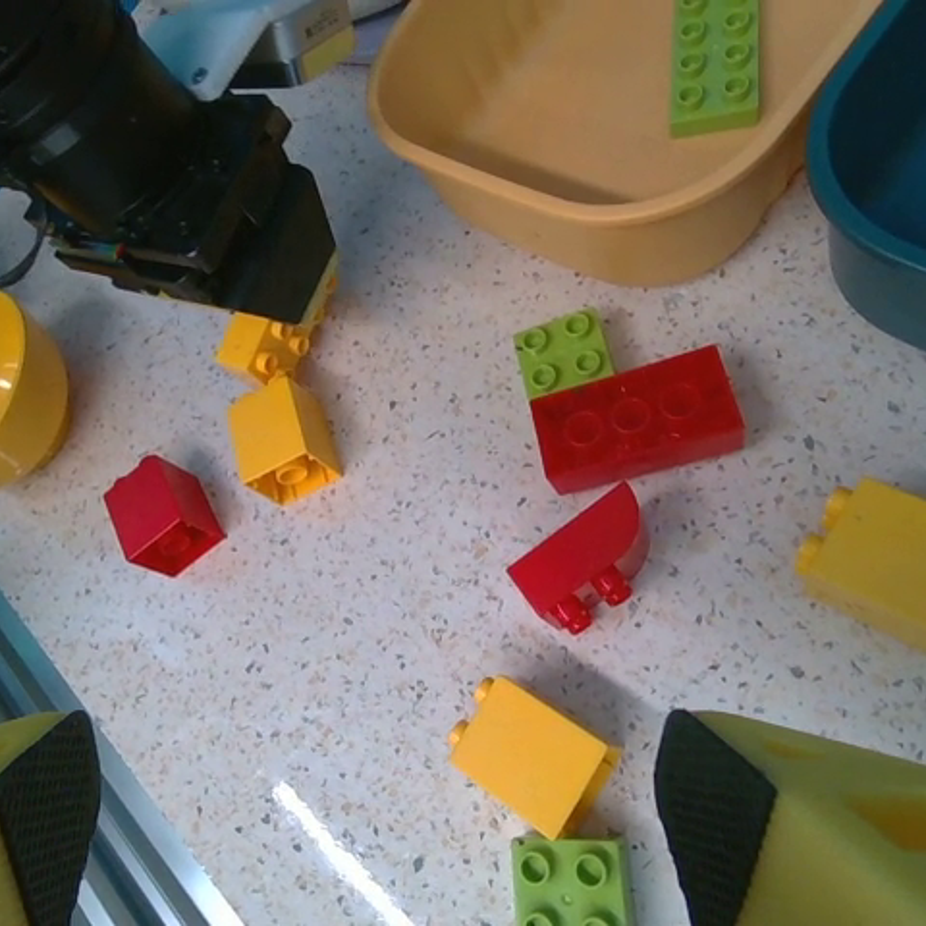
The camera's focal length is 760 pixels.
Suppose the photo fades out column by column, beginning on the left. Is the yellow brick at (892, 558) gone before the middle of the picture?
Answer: no
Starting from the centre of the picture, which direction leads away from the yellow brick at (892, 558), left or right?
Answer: left
